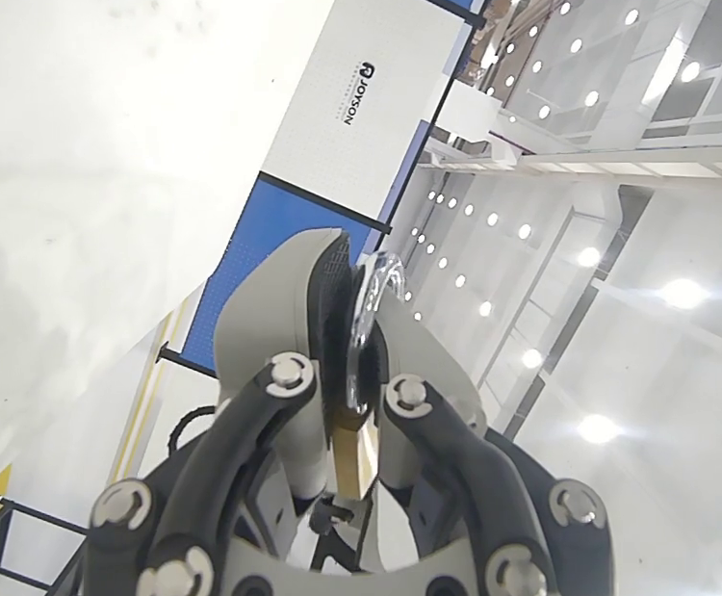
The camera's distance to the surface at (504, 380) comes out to 9.66 m.
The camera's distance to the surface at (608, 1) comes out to 8.23 m.
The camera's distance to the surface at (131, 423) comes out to 3.37 m.
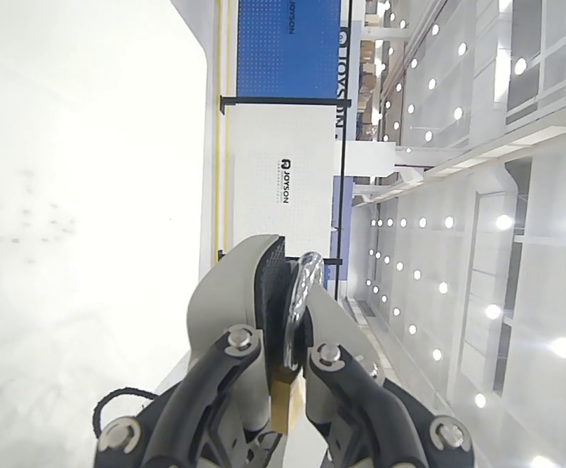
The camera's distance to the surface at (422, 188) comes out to 10.41 m.
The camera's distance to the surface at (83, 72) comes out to 0.33 m.
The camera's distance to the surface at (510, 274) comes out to 7.72 m.
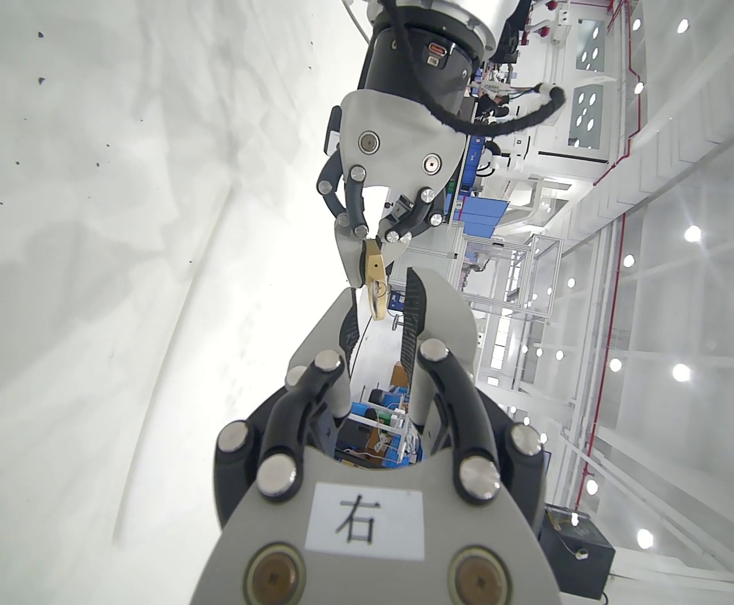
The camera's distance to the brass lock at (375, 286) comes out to 0.17 m.
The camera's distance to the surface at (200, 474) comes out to 0.25 m.
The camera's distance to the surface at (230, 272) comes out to 0.24 m.
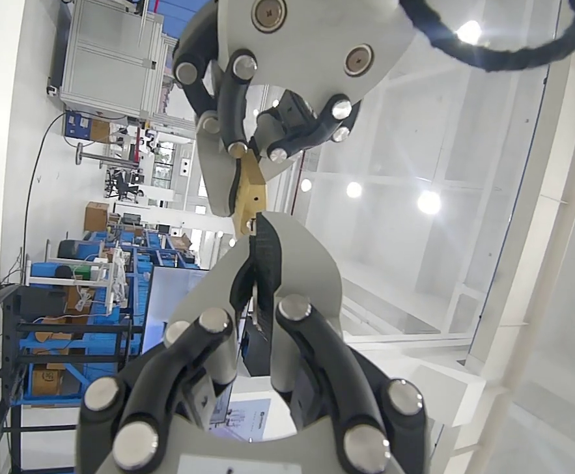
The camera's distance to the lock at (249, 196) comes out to 0.14 m.
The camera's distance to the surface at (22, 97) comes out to 1.87 m.
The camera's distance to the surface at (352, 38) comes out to 0.12 m.
